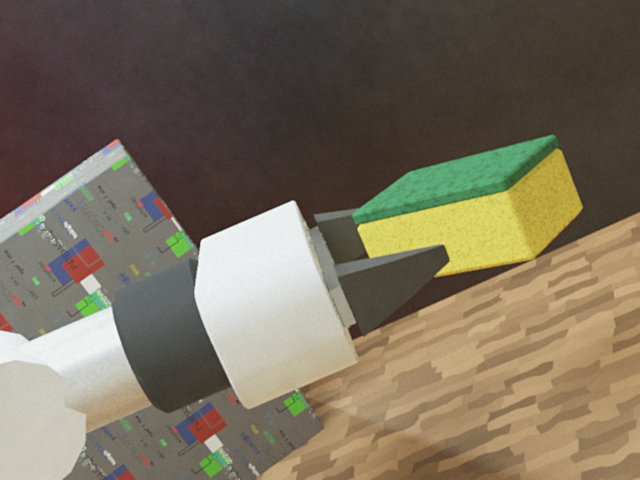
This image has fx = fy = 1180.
[INFO] the sponge at (476,207) depth from viewpoint: 0.514 m
[INFO] camera depth of the surface at (54,118): 1.014 m
[INFO] the surface at (343,162) depth (from camera): 0.994 m
[INFO] camera range gap the surface at (184,29) over the surface at (89,259): 0.292 m
[INFO] farther one between the surface at (187,244) and the surface at (329,357): The surface at (187,244)
[INFO] distance camera to the surface at (13,419): 0.523 m
